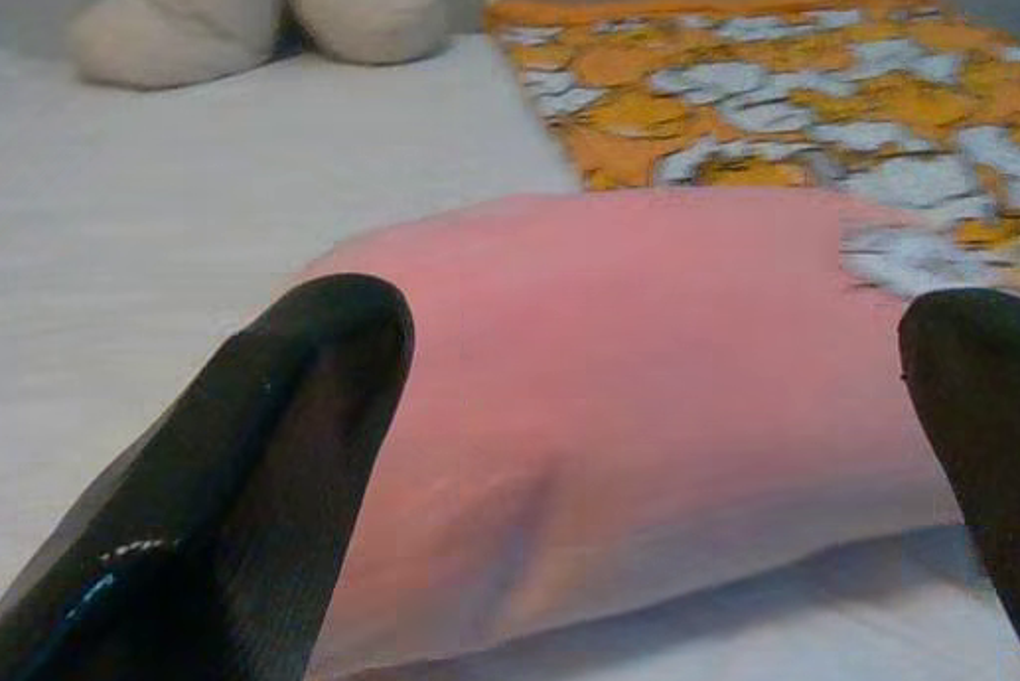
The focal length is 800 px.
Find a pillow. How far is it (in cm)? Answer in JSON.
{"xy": [657, 407], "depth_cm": 29.9}
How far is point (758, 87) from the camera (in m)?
0.986
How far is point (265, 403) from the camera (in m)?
0.068
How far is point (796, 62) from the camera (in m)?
1.077
